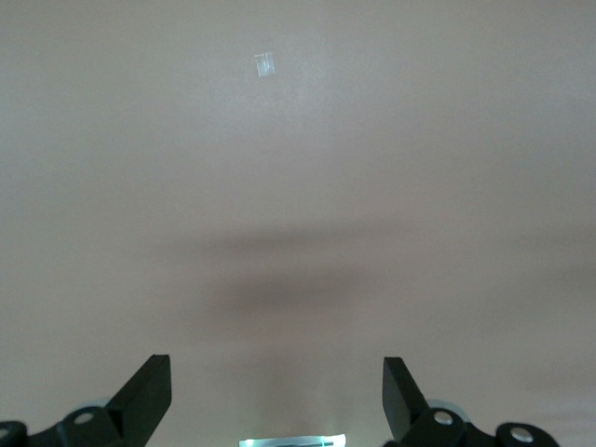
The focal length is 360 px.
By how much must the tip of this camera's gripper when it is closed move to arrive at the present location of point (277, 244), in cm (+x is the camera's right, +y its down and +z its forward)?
(-2.8, -3.5, 41.7)

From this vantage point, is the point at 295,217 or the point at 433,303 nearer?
the point at 295,217

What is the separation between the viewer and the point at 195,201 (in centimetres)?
56.2

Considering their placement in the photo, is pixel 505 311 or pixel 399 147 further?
pixel 505 311

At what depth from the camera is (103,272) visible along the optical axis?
1.911 feet

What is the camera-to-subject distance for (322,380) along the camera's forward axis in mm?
640

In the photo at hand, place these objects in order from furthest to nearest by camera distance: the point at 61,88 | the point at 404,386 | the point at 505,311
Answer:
1. the point at 505,311
2. the point at 61,88
3. the point at 404,386

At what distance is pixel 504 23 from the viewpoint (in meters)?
0.517

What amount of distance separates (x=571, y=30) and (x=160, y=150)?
2.062 ft

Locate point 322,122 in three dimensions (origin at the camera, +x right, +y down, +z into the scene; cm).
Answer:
(3.3, -15.7, 54.1)

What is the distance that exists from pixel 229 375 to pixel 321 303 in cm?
21.1

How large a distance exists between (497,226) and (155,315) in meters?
0.585

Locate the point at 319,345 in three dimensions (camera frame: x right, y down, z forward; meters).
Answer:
(0.033, 0.203, 0.623)

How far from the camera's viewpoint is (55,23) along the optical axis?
1.637 ft

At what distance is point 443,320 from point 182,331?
0.448m

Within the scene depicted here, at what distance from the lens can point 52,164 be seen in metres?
0.542

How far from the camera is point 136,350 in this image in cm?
61.5

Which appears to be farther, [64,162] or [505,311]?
[505,311]

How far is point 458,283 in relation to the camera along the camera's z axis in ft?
1.987

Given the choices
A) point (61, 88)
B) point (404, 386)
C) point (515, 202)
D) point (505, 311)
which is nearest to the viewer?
point (404, 386)

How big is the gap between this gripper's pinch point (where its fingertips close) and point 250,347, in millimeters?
485

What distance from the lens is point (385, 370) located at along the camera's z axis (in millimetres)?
158

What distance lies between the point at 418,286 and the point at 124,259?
1.591 feet

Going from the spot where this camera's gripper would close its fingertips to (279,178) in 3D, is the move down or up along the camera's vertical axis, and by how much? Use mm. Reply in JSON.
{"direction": "up", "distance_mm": 138}

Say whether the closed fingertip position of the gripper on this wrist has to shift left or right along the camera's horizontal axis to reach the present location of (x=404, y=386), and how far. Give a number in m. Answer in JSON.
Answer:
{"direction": "right", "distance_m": 0.046}

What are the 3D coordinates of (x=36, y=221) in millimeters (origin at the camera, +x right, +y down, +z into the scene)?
(-414, -10, 561)

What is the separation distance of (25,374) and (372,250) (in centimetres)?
63.2
